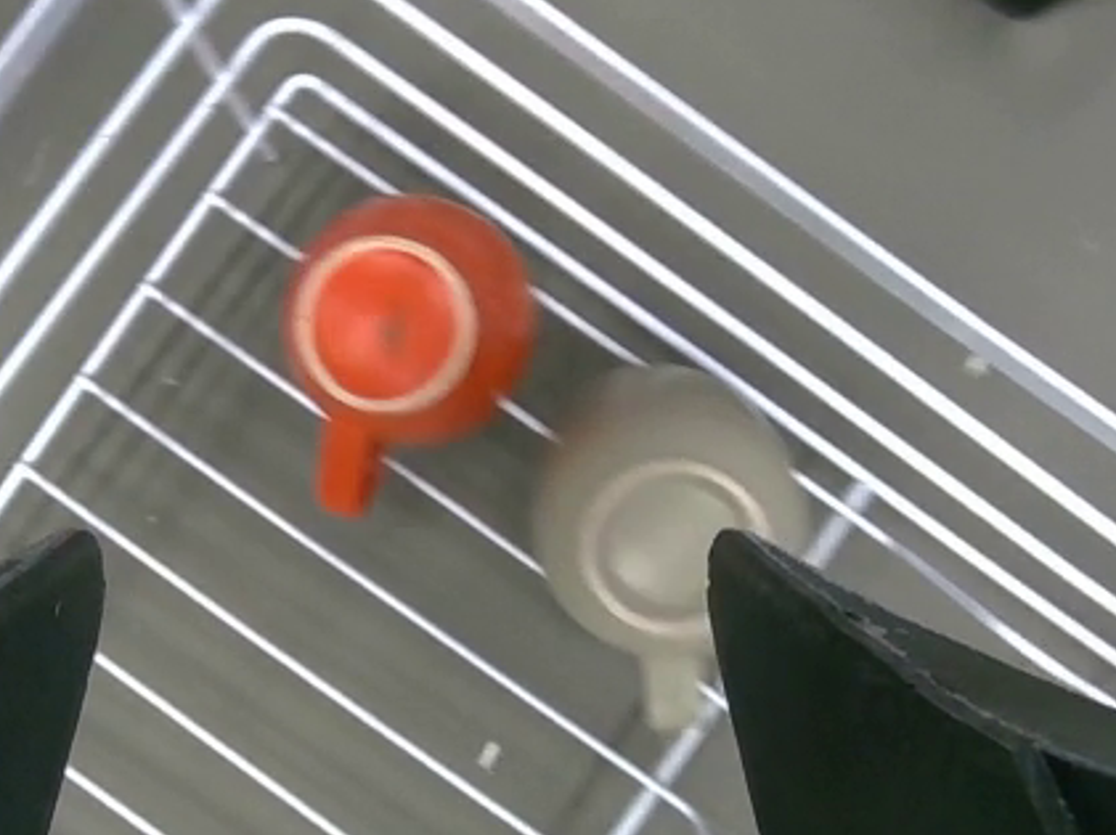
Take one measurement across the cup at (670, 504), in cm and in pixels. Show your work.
Real size ≈ 6.2 cm
Opposite edges: (593, 632), (736, 396)
Size in pixels = √((736 - 593)² + (632 - 396)²) = 276 px
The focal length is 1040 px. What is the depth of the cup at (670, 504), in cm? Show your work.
Depth = focal length · real size / size in pixels = 1040 · 6.2 / 276 = 23.4 cm
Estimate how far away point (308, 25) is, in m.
0.302
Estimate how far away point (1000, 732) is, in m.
0.078
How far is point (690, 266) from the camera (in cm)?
30.7
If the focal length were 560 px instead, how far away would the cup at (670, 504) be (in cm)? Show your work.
Depth = focal length · real size / size in pixels = 560 · 6.2 / 276 = 12.6 cm
